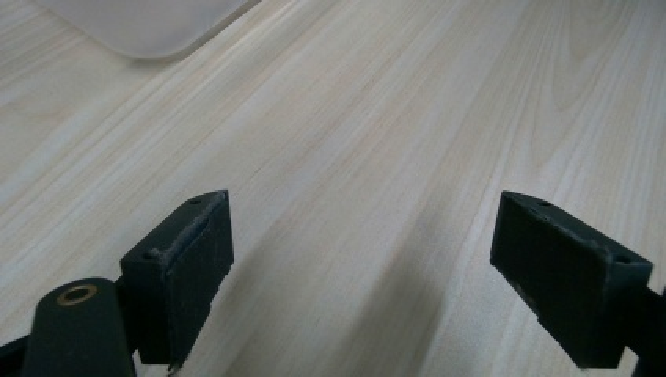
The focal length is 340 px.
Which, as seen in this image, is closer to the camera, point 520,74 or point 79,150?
point 79,150

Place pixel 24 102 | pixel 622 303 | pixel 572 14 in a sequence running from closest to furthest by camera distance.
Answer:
1. pixel 622 303
2. pixel 24 102
3. pixel 572 14

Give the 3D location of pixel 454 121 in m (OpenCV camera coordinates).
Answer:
(0.055, -0.030, 0.154)

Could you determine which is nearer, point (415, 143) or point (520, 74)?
point (415, 143)

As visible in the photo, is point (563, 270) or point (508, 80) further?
point (508, 80)

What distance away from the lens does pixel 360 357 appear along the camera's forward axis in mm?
107

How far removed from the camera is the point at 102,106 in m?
0.136

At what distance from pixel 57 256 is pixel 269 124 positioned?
0.281 ft

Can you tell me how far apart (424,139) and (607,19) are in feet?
0.513

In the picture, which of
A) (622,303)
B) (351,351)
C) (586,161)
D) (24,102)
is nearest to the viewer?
(622,303)

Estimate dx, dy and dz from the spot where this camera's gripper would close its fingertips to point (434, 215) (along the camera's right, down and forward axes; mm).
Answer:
(30, 3, 18)

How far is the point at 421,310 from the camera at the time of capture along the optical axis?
0.380 feet

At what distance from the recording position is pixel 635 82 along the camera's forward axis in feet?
0.589

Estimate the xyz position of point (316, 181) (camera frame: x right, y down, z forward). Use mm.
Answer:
(-6, -3, 133)

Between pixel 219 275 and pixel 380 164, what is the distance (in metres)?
0.079

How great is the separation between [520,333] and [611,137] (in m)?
0.110

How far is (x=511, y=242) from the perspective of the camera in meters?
0.089

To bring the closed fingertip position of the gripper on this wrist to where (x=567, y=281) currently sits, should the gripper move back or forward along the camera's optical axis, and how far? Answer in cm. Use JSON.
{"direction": "back", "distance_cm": 4.2}

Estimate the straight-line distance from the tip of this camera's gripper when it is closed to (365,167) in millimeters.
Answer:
29

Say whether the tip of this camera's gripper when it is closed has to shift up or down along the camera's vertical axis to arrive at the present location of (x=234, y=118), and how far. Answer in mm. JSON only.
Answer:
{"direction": "up", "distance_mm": 36}

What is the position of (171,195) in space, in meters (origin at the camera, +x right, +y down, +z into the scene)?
(-0.058, 0.002, 0.123)

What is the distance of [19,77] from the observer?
137 millimetres

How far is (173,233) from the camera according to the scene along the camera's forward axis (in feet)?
0.226

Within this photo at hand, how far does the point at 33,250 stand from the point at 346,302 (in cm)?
10.3

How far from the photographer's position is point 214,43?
157mm

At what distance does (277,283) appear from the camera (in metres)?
0.114

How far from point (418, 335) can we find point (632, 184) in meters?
0.121
